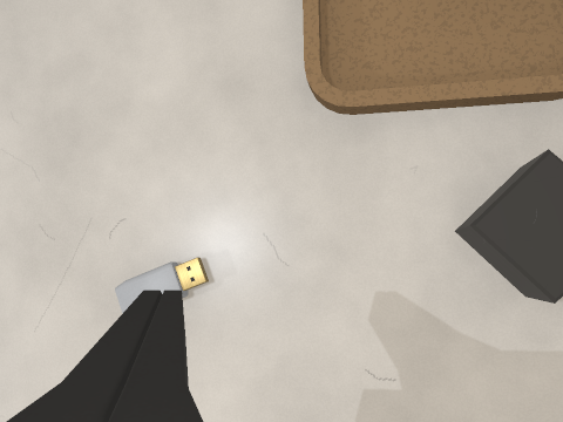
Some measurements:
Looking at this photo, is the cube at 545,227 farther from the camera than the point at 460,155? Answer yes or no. no
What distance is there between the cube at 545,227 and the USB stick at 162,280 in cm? 15.8 centimeters
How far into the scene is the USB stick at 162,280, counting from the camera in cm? 23.7 centimeters
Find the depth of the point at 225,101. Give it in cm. 25.1 centimeters
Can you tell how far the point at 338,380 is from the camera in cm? 22.9 centimeters
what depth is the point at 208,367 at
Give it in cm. 24.0 centimeters
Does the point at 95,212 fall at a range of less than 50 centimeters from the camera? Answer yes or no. yes
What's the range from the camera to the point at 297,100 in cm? 24.4 centimeters
